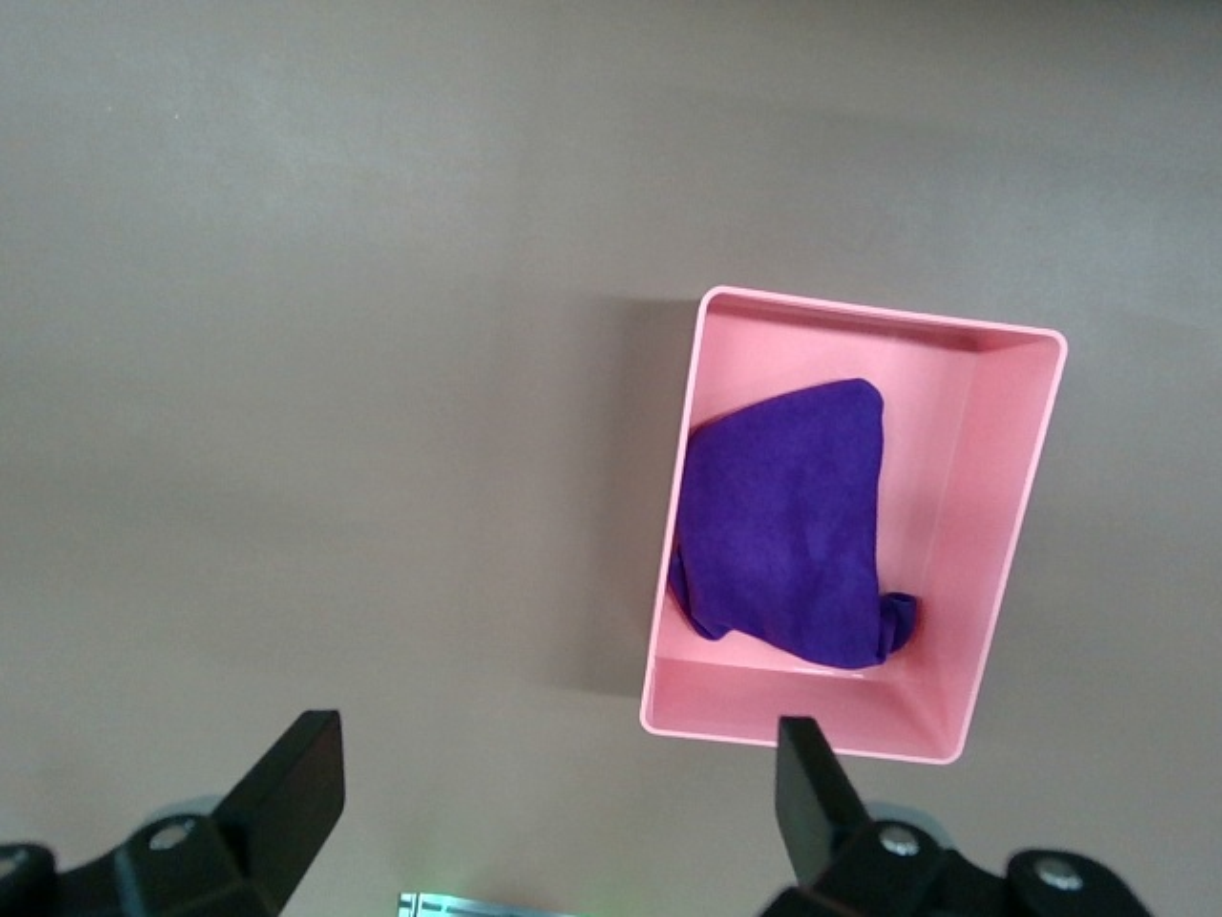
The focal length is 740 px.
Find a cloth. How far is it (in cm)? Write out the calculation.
Pixel: (787, 526)
Edges: (763, 401), (800, 658)
Size in the image = √((800 - 763)² + (658 - 401)²) = 260 px
Actual size ≈ 20.8 cm
Depth = focal length · actual size / size in the image = 740 · 20.8 / 260 = 59.2 cm
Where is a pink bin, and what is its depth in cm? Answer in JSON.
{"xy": [1003, 516], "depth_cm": 51.7}
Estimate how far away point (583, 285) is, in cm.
56.2
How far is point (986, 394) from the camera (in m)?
0.56
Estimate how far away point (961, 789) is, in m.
0.66
